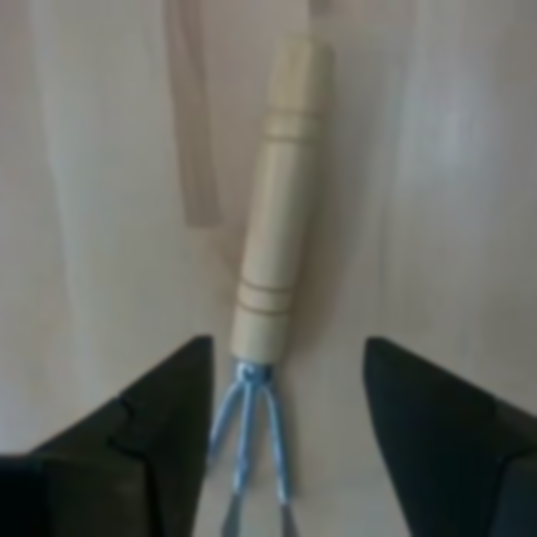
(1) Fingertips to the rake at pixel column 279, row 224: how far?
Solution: 42mm
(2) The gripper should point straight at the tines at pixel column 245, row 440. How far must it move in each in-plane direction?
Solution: 11mm left, 53mm down
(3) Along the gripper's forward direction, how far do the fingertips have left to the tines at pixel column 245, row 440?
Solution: 36mm
